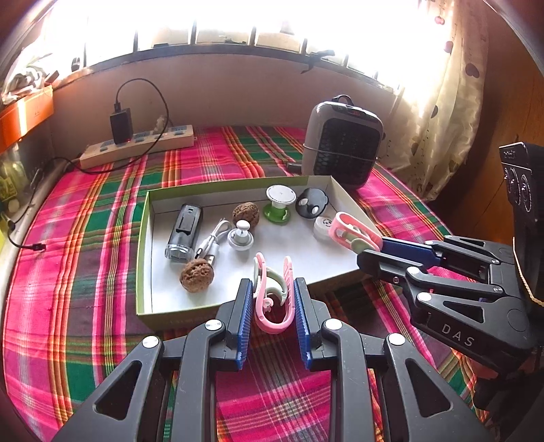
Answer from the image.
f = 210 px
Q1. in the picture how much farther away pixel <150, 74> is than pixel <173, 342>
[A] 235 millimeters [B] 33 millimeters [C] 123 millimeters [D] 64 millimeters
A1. A

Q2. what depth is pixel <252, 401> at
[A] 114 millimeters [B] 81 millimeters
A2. A

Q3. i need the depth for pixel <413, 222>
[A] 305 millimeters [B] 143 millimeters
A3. A

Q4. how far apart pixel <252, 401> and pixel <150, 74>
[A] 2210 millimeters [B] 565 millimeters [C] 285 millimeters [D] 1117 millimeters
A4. B

